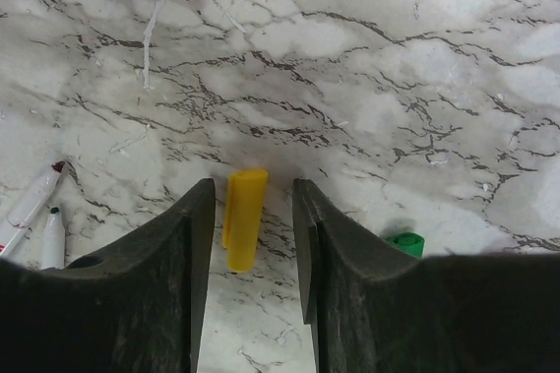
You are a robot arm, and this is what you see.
Input: How big is the yellow cap at (x=246, y=185) along its longest side? Give it in metres. Roughly is fine. Answer in a sentence.
Output: It measures roughly 0.04 meters.
Input: The yellow cap at (x=246, y=185) is how far from the camera? Give it in metres. Roughly is fine. Tell me briefly.
Output: Roughly 0.15 meters.
